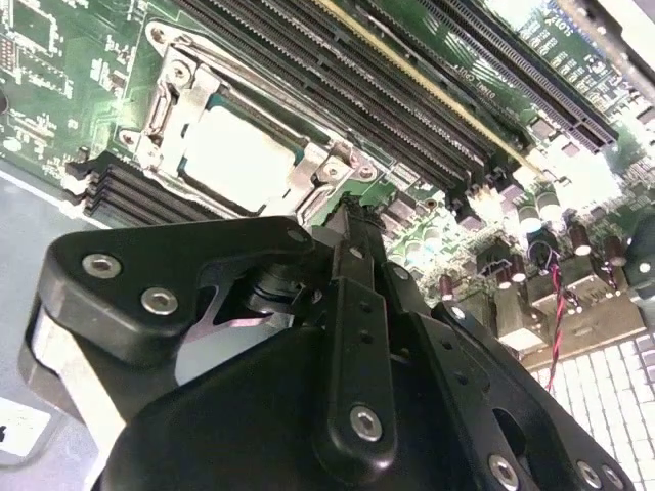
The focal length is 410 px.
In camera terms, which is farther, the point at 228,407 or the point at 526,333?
the point at 526,333

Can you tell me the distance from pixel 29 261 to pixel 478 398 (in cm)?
21.1

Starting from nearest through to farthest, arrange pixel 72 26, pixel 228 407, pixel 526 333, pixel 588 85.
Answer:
pixel 228 407, pixel 588 85, pixel 72 26, pixel 526 333

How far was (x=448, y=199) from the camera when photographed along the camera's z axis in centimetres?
15.9

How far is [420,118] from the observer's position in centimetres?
15.0

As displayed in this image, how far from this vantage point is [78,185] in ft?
0.619

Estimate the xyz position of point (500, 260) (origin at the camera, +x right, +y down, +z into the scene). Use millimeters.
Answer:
(78, 7, 180)

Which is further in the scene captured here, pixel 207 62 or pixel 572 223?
pixel 572 223

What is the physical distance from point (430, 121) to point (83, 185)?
0.159m

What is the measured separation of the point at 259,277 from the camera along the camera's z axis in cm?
10.5

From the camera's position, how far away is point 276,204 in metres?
0.187

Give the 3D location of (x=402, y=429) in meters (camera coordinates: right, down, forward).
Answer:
(0.014, 0.033, 0.072)

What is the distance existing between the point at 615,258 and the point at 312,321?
0.140m

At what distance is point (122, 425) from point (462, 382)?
0.203 feet

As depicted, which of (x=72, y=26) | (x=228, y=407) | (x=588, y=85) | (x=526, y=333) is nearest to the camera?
(x=228, y=407)

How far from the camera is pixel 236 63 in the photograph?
0.147 metres

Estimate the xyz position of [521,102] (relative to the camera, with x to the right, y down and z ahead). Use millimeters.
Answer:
(67, -49, 139)

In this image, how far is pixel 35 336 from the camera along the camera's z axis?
7.4cm

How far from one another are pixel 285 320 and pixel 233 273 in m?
0.032

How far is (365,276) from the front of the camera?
0.114 m

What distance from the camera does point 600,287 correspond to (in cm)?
17.2

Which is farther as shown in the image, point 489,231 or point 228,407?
point 489,231

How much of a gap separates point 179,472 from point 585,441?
0.082m
